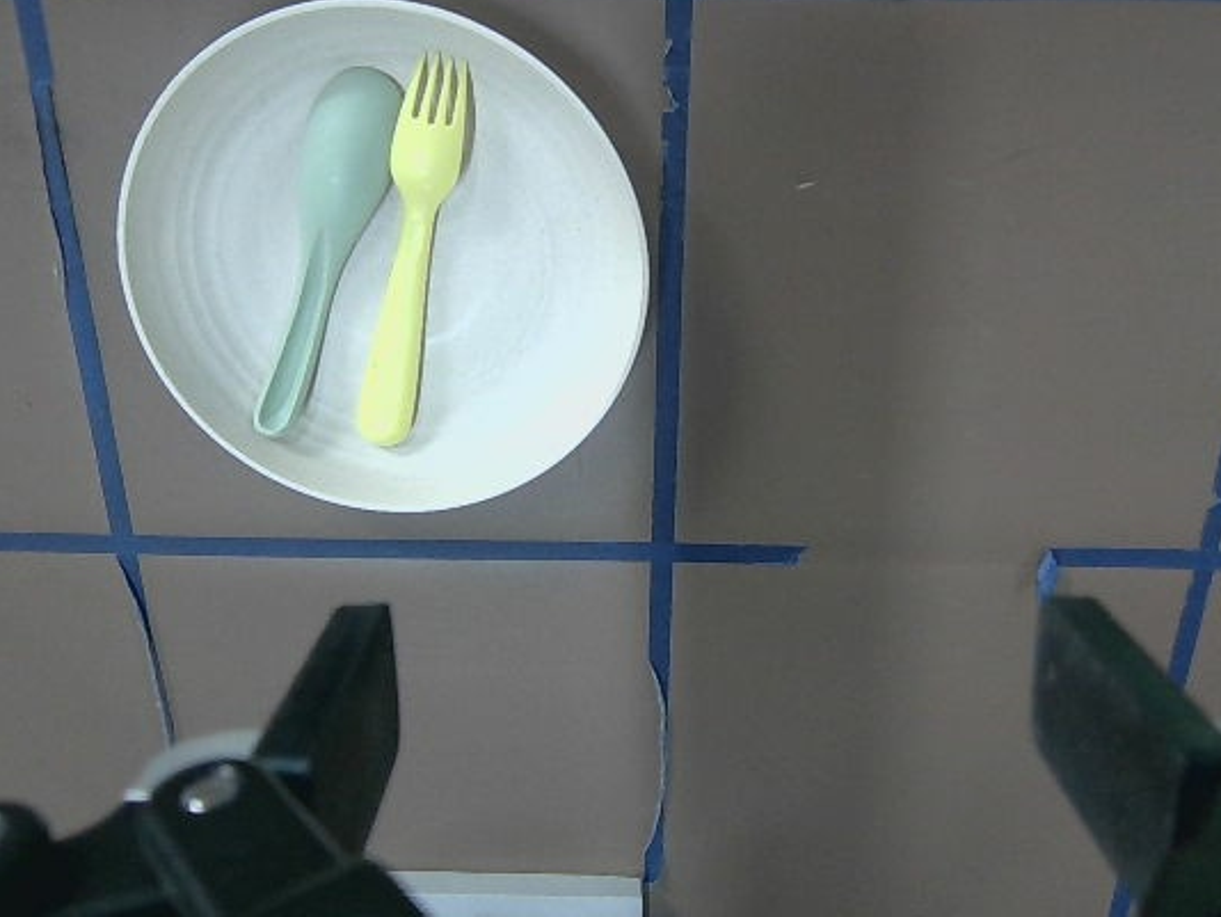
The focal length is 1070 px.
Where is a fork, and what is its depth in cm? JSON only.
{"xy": [426, 156], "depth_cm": 38.9}
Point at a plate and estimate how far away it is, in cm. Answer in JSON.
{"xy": [538, 277], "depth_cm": 42.1}
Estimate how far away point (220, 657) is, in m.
0.494
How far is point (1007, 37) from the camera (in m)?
0.389
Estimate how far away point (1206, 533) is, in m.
0.462
